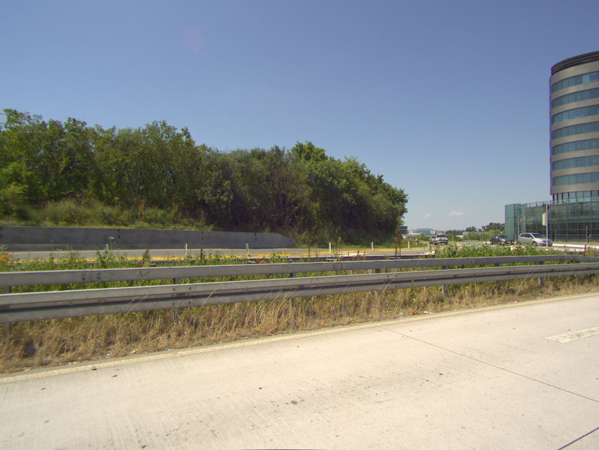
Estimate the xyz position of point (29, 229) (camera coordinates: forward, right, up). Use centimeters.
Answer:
(1693, -1275, -20)

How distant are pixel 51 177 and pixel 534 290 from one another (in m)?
22.7

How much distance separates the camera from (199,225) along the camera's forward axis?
23.6 meters

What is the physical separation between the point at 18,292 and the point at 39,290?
0.87 ft

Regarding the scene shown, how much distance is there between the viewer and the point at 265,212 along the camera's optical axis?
96.0 ft

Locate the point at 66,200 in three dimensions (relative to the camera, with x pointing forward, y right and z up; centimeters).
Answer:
(1911, -1240, 126)

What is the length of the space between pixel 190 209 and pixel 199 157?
3.98m

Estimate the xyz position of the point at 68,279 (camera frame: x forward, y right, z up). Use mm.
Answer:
(4517, -2901, -653)

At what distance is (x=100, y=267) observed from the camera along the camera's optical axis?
5593mm

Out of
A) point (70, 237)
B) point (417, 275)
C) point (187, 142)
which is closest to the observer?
point (417, 275)

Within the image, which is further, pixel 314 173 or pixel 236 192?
pixel 314 173

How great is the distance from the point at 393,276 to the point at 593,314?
144 inches

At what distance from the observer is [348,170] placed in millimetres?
43852

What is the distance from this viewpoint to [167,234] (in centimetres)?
2150

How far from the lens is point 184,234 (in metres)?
22.3

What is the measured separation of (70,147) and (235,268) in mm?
20153

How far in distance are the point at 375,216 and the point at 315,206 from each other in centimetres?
2104

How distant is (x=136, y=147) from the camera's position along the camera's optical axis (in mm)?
22573

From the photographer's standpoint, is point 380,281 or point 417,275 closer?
point 380,281

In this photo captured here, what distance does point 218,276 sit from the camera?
20.7 ft

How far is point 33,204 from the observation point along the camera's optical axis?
18655 mm

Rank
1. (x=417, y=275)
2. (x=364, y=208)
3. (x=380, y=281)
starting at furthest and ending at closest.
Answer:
(x=364, y=208)
(x=417, y=275)
(x=380, y=281)
